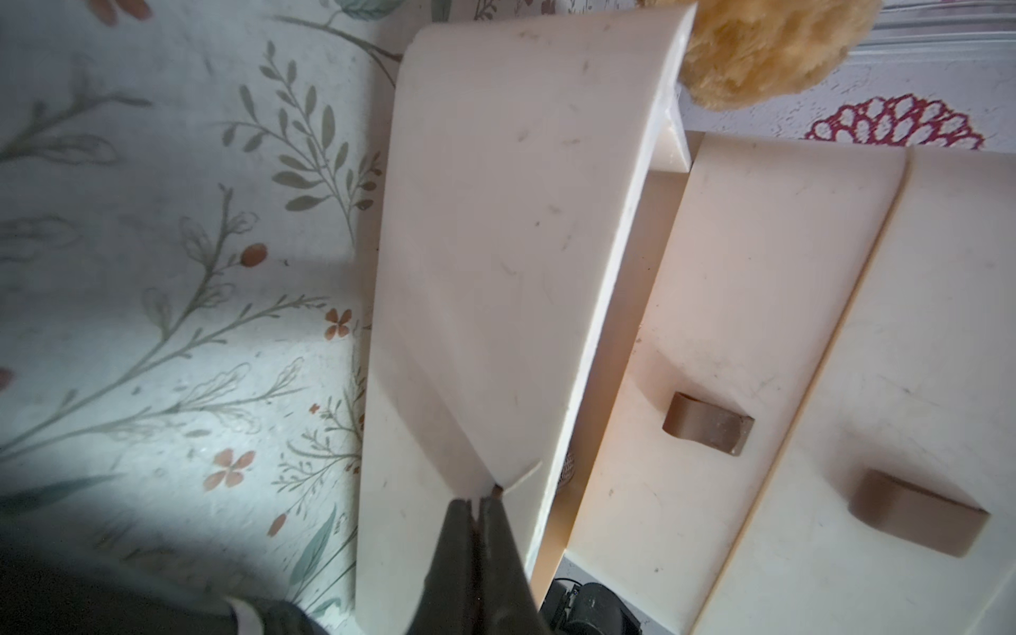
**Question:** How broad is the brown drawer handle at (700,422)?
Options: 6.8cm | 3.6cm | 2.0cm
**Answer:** 2.0cm

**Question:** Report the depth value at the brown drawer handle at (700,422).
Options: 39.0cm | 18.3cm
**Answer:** 18.3cm

